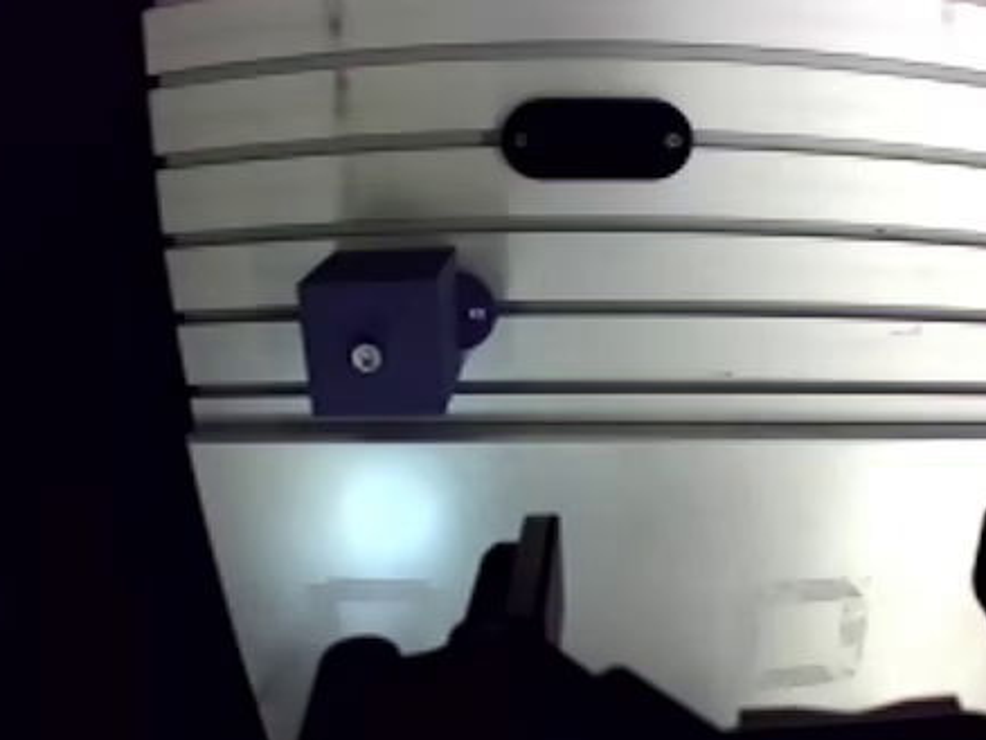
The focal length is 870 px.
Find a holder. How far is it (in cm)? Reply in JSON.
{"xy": [597, 138], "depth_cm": 45.2}
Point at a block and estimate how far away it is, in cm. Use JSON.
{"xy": [379, 334], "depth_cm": 43.2}
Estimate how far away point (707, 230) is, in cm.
49.0
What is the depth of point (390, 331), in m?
0.43
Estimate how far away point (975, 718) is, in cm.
10.2
